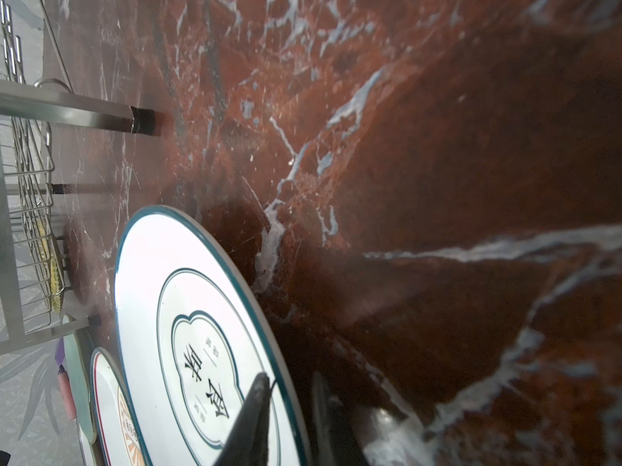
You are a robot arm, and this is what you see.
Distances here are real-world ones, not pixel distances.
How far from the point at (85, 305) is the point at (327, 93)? 49.6 centimeters
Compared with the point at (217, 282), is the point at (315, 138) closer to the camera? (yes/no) yes
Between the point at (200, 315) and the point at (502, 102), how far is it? 14.9 centimeters
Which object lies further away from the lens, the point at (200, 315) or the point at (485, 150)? the point at (200, 315)
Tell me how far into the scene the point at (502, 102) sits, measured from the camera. 6.5 centimeters
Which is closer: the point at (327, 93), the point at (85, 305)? the point at (327, 93)
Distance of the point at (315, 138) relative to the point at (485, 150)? 5.1 centimeters
